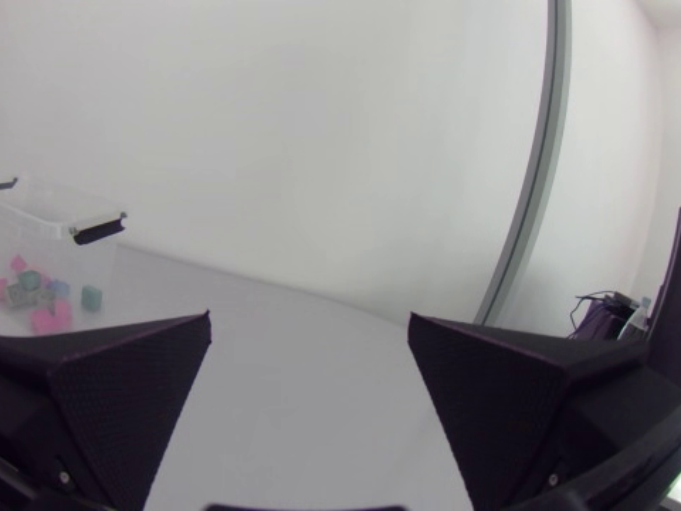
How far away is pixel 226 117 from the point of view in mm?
650

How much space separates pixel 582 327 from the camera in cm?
84.6

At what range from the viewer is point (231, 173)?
0.692m

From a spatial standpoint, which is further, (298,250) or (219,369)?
(298,250)

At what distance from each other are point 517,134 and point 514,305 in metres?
0.566

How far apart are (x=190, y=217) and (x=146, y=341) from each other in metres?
0.718

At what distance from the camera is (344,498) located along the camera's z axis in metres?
0.265

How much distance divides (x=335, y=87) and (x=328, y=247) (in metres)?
0.389

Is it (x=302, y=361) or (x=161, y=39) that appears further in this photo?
(x=161, y=39)

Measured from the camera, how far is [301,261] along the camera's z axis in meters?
0.790

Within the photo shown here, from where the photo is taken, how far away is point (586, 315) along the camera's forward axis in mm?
856

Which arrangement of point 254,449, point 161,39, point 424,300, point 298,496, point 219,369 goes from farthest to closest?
point 424,300 → point 161,39 → point 219,369 → point 254,449 → point 298,496

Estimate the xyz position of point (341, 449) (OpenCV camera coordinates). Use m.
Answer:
(0.005, 0.233, 0.339)

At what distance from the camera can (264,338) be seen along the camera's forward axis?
0.530 m

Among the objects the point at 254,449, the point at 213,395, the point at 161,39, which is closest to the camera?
the point at 254,449

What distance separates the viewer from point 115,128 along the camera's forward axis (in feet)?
1.942

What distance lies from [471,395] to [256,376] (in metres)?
0.409

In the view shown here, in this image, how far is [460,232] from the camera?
863 millimetres

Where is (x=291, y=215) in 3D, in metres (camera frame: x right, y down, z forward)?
(-0.115, -0.095, 0.751)

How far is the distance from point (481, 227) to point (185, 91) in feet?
2.828

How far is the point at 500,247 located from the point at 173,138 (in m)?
0.950

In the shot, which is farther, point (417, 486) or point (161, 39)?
point (161, 39)

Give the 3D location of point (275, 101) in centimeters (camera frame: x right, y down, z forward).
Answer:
(-14.2, -34.9, 66.3)
